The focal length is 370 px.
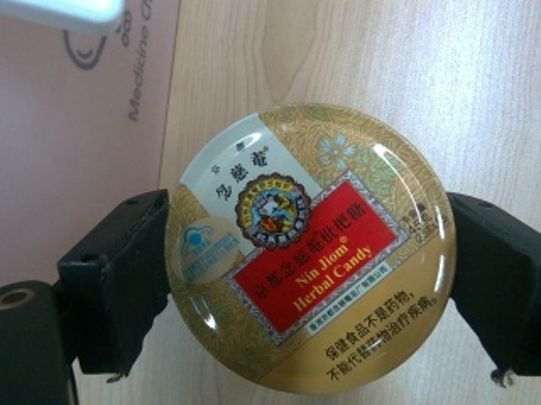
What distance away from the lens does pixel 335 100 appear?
0.522ft

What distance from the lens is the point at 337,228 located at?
0.271 ft

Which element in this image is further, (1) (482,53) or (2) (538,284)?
(1) (482,53)

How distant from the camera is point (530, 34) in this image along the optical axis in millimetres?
149

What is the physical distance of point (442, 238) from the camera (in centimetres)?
8.2

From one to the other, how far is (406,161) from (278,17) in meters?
0.112

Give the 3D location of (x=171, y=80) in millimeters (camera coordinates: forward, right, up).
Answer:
(168, -45, 56)

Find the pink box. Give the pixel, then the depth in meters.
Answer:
(12, 169), 0.083 meters

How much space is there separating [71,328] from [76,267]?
0.50 inches

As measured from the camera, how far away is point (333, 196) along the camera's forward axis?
82 mm

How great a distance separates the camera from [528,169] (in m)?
0.150

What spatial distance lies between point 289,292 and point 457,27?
13.7 centimetres

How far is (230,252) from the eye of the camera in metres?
0.085

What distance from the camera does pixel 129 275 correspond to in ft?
0.240

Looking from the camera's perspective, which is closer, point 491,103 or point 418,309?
point 418,309

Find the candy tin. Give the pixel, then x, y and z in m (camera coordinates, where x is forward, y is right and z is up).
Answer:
(310,248), at (0.083, 0.009, -0.011)

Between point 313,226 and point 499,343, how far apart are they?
1.76 inches

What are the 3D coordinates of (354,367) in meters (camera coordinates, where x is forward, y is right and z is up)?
(0.085, 0.019, -0.038)

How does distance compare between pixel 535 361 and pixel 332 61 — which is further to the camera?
pixel 332 61
